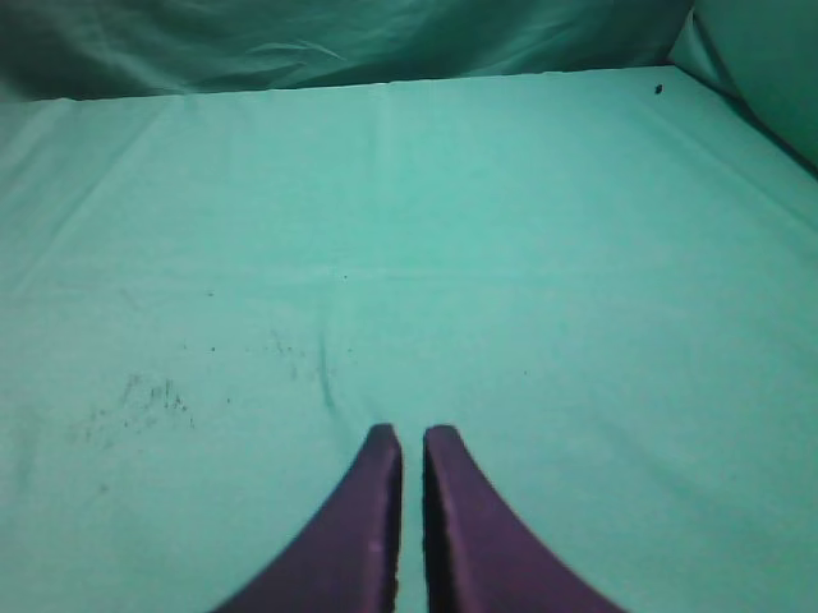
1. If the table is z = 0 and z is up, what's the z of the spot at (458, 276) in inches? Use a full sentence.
Measured up from the table, the spot at (458, 276) is at 0.0 inches.
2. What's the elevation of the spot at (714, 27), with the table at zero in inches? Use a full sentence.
Relative to the table, the height of the spot at (714, 27) is 1.9 inches.
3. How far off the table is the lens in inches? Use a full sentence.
The camera is 9.2 inches above the table.
